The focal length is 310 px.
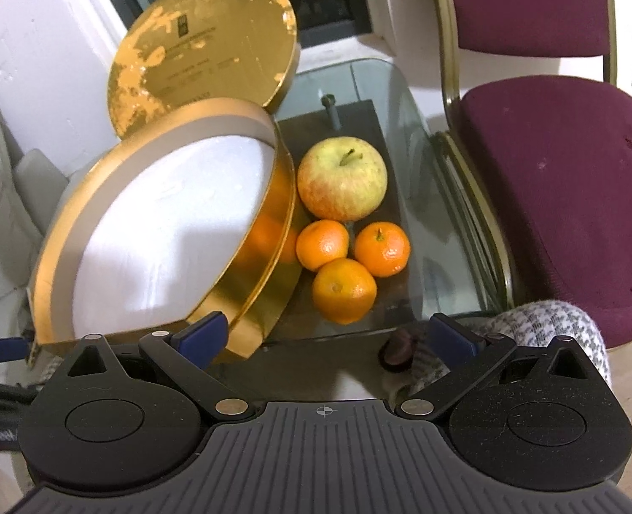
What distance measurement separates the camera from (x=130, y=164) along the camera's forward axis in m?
0.400

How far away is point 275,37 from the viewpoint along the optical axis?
37.5 cm

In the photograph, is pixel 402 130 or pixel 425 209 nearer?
pixel 425 209

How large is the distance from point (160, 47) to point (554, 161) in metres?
0.603

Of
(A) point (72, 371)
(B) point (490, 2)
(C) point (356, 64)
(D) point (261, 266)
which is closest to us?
(A) point (72, 371)

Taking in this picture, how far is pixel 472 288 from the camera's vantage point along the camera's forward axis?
0.877 feet

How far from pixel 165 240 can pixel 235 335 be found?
181 mm

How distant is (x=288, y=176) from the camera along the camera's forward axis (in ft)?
0.850

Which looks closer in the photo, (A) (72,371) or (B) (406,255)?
(A) (72,371)

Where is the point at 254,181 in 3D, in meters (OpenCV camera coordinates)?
(-0.066, -0.080, 0.327)

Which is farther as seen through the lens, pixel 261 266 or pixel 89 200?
pixel 89 200

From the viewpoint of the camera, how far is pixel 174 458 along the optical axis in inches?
1.68

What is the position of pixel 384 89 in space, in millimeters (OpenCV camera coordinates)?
(108, -269, 448)

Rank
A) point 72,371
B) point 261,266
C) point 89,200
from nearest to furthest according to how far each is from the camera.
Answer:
1. point 72,371
2. point 261,266
3. point 89,200

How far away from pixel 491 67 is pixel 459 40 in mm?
94

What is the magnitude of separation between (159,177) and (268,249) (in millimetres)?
274

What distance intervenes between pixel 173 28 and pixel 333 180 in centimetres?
44.2

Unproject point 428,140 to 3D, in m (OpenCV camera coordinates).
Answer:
(0.146, -0.153, 0.376)

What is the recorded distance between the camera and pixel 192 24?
38.7 cm

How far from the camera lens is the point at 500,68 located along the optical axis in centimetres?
36.0

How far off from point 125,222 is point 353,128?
1.158ft

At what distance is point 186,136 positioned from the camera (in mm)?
404

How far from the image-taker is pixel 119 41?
1.427 ft
